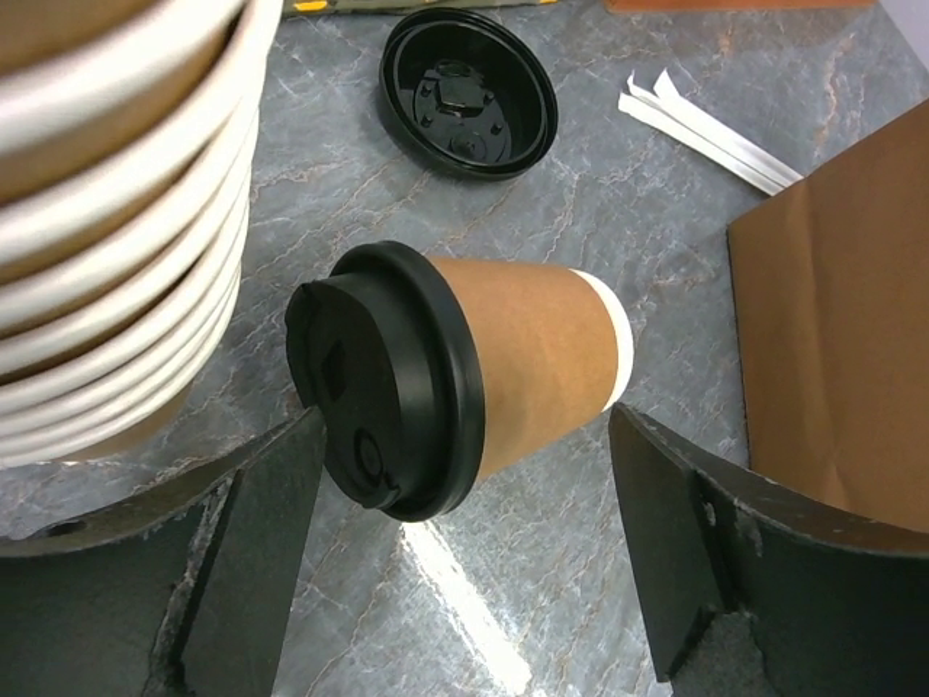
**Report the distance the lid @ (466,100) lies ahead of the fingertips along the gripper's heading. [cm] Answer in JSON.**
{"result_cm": 20}

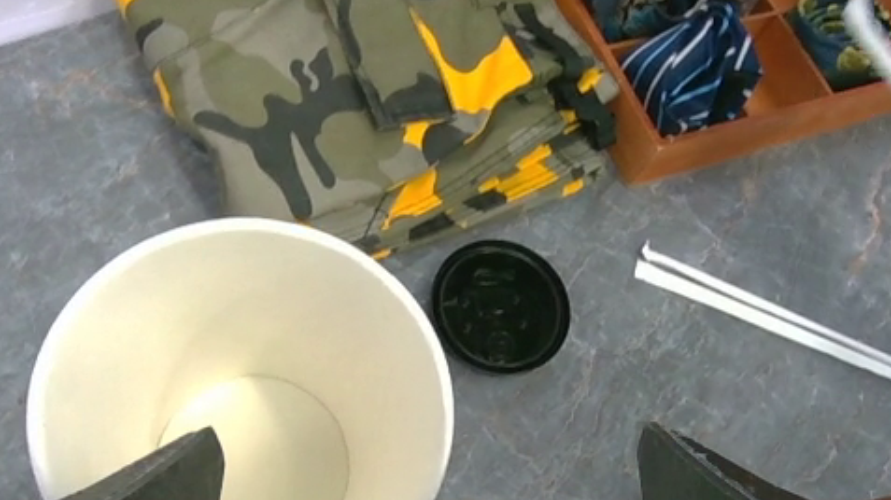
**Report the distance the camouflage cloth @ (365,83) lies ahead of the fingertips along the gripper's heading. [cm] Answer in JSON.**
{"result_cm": 36}

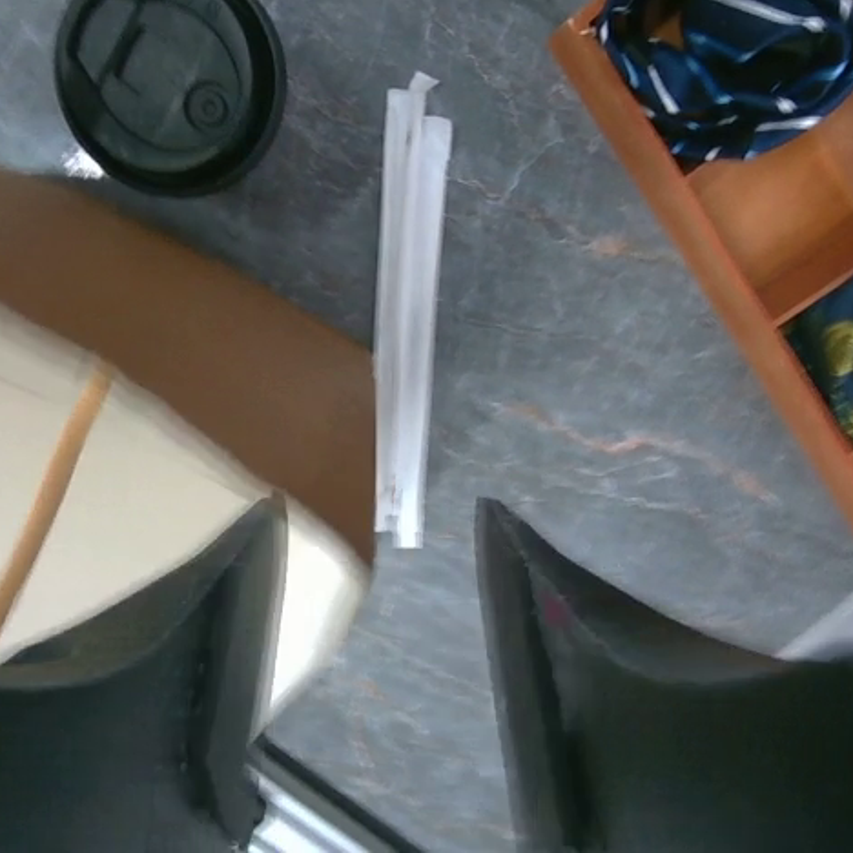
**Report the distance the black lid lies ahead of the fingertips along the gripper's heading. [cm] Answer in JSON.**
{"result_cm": 19}

